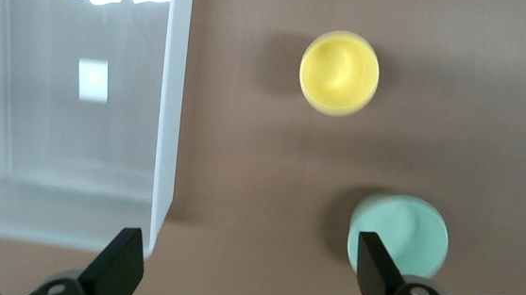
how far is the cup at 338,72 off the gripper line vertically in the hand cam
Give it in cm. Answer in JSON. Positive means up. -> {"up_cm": 8.7}
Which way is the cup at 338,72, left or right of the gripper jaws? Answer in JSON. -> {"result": "right"}
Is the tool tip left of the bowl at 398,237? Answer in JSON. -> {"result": true}
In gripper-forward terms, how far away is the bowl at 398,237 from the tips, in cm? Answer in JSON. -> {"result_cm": 30.8}
